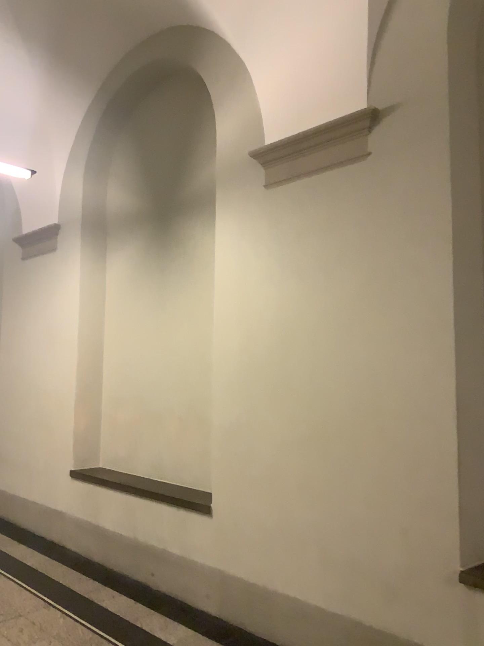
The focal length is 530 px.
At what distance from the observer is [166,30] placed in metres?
4.36

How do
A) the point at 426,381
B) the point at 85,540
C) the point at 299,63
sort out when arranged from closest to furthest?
1. the point at 426,381
2. the point at 299,63
3. the point at 85,540

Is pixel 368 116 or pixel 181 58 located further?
pixel 181 58

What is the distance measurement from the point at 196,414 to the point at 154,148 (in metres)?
2.40

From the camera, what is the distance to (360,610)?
2811 mm

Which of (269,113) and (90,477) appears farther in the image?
(90,477)

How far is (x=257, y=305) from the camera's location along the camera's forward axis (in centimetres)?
347

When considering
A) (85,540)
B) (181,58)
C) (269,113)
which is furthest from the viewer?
(85,540)

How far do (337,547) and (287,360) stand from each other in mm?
1082

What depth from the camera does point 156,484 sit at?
4.09 meters

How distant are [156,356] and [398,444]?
95.1 inches

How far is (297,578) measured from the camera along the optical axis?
3100 millimetres

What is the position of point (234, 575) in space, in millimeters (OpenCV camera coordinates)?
(-42, 1670, 3447)

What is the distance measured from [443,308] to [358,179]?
2.96ft

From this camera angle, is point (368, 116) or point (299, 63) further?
point (299, 63)

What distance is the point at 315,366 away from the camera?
10.3 feet

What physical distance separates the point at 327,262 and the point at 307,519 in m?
1.49

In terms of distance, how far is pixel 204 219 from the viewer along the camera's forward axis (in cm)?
438

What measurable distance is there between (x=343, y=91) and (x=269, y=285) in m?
1.23

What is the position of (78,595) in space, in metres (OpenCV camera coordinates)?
(-1.14, 1.96, 3.75)

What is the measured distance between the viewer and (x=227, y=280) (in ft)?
12.1

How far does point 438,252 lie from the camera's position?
2.67 m

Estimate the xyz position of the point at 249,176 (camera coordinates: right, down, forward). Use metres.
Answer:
(0.06, -0.95, 3.63)
